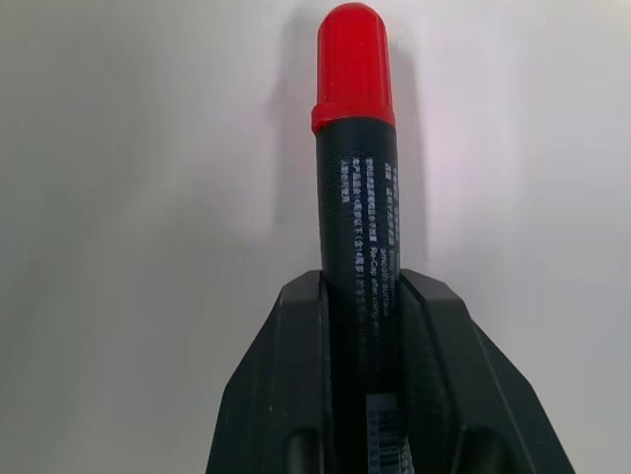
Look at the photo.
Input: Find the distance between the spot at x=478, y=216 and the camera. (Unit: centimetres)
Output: 12.4 centimetres
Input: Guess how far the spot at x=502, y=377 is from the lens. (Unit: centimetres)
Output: 6.3 centimetres
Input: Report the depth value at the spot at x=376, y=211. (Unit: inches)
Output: 3.4 inches
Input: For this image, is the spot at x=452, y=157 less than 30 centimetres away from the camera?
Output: yes
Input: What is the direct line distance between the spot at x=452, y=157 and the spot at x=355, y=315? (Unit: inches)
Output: 2.6 inches
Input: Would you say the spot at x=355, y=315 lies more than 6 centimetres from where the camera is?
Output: yes
